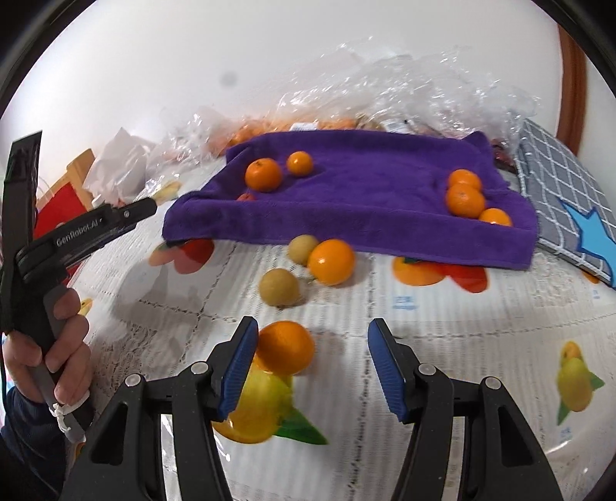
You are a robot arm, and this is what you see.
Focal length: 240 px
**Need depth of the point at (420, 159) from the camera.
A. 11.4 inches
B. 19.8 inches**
A.

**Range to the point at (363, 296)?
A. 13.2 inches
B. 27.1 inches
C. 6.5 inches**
C.

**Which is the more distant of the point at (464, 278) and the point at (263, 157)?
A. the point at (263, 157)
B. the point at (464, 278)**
A.

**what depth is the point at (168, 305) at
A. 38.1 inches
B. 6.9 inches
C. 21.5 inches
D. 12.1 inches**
B.

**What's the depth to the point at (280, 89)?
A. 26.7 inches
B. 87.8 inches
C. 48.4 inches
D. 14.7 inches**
D.

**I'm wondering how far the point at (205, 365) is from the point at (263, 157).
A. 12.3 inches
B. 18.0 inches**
A.

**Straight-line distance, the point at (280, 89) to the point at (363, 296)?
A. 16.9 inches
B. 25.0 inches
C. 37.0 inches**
A.

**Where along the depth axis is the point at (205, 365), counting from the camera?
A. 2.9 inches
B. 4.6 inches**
A.

